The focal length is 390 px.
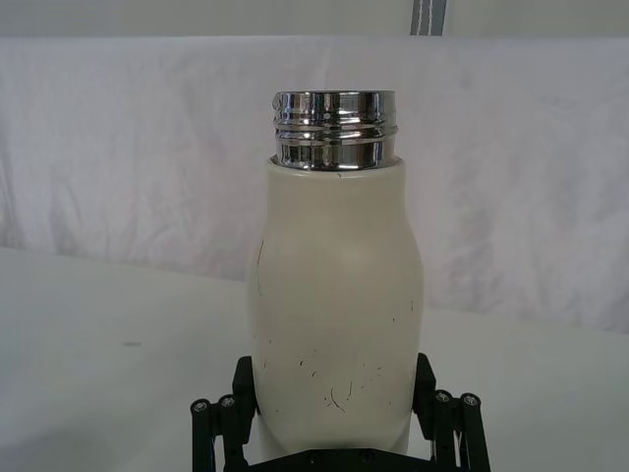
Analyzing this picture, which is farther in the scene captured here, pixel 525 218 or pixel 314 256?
pixel 525 218

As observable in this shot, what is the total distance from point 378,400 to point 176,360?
0.258 m

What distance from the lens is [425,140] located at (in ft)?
1.484

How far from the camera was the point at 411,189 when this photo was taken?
0.472m

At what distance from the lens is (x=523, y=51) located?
40.7 centimetres

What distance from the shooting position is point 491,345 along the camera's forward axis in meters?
0.383

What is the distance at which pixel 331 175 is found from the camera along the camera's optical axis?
115 mm

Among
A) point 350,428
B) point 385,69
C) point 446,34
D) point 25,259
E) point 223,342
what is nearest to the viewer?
point 350,428

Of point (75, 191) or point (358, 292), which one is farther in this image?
point (75, 191)

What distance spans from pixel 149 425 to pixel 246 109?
36.9cm

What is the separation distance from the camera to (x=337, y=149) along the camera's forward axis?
0.115 m

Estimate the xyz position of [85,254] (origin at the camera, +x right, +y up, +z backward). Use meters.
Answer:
(-0.375, -0.019, -0.621)

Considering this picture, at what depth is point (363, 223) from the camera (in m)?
0.120

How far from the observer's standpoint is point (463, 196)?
1.512ft

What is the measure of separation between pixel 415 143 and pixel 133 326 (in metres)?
0.370

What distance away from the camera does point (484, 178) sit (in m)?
0.450

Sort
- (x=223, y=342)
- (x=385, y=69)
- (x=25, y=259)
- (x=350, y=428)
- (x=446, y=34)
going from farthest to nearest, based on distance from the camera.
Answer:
(x=446, y=34) → (x=25, y=259) → (x=385, y=69) → (x=223, y=342) → (x=350, y=428)

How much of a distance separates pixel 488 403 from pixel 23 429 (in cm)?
34.3

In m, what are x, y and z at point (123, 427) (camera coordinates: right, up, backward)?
(-0.137, -0.131, -0.271)

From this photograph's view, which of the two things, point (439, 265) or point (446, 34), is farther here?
point (446, 34)

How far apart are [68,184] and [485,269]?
2.014 ft

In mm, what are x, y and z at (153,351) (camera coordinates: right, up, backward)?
(-152, -101, -356)

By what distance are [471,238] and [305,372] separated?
15.53 inches
